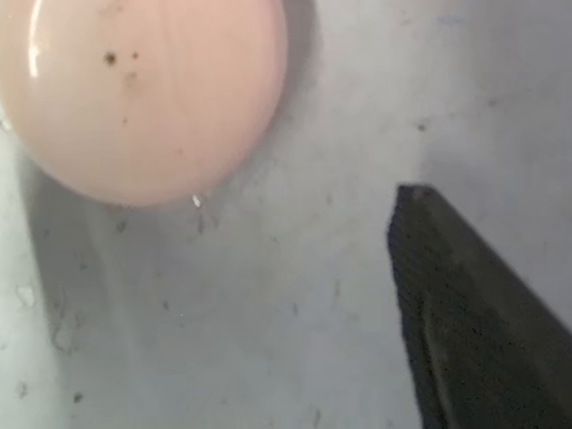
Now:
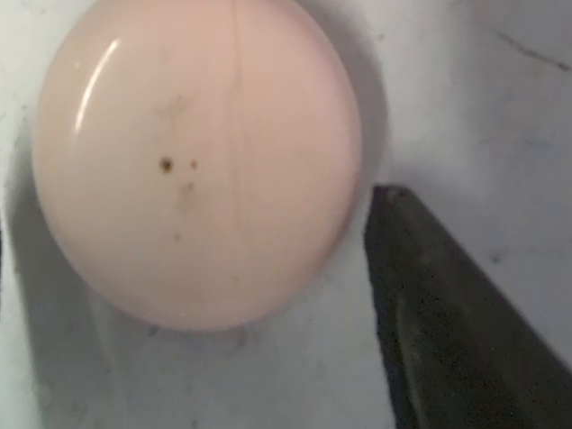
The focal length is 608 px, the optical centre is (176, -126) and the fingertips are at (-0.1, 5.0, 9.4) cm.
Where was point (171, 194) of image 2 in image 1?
[117, 83]
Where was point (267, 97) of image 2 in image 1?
out of view
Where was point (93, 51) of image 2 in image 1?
out of view
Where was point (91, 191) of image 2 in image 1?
[47, 92]
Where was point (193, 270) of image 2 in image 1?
[142, 149]
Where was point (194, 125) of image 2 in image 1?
[132, 20]
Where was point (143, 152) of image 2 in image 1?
[89, 50]
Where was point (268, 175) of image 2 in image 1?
[201, 55]
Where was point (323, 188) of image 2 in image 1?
[252, 63]
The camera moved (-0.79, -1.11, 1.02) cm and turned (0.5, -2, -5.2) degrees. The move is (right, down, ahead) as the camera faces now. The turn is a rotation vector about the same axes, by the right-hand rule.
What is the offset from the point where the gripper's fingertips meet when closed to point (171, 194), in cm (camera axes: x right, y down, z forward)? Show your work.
In image 1: (117, 83)
Lens distortion: small
Corrected for the turn = (117, 83) rotated by (-0.5, 2, 5.2) degrees = (119, 83)
Shift in y = 83 − 194 = -111 px
Pixels from centre = 83 − (-126) = 209 px
Depth = (focal length × move down − pixels from centre × move ahead) ÷ shift = (608 × (-1.11) − 209 × 1.02) ÷ (-111) = (-674.88 − 213.18) ÷ (-111) = -888.06 ÷ (-111) = 8.0 cm
Right of the camera ≈ -0.1 cm
Down from the camera ≈ 3.9 cm
Offset = (right, down, depth) − fingertips = (-0.1, 3.9, 8.0) − (-0.1, 5.0, 9.4) = (0.0, -1.1, -1.4) cm
Would closing now pinch that exact spot? maybe
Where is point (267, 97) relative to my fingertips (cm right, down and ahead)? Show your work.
In image 1: out of view, so can't triangulate
Depth by eye ≈ 8.6 cm
Right of the camera ≈ 1.3 cm
Down from the camera ≈ 2.9 cm
Offset = (right, down, depth) − fingertips = (1.3, 2.9, 8.6) − (-0.1, 5.0, 9.4) = (1.4, -2.1, -0.8) cm
Would closing now pinch that exact spot? no
